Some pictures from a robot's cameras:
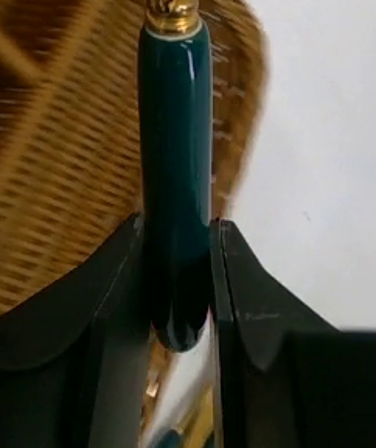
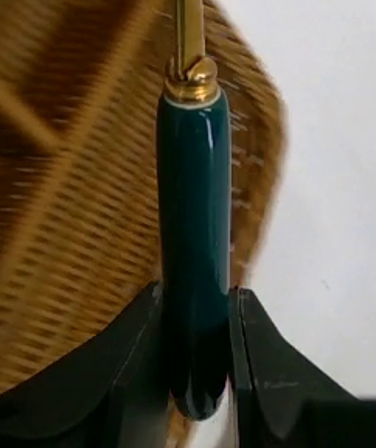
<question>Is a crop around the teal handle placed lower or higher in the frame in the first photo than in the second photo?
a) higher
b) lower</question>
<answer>a) higher</answer>
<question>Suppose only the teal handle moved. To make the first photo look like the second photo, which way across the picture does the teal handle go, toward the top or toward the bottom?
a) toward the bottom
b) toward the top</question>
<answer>a) toward the bottom</answer>
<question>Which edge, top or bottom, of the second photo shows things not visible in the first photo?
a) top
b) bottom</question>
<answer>a) top</answer>
